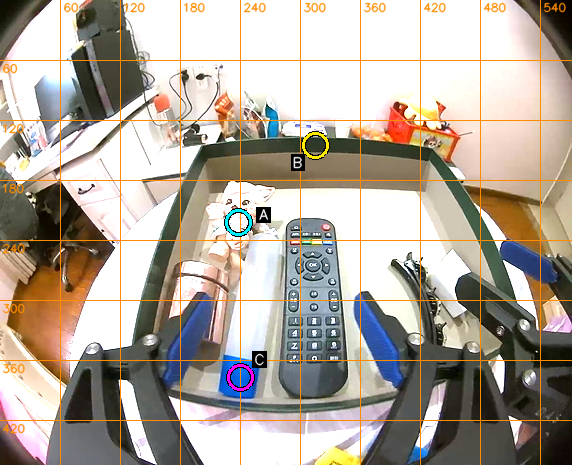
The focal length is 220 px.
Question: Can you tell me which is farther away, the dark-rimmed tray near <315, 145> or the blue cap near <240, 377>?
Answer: It would be the dark-rimmed tray.

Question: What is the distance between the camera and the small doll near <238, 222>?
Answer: 17 centimetres, roughly.

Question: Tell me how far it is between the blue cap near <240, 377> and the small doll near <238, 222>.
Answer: Looks like 11 centimetres.

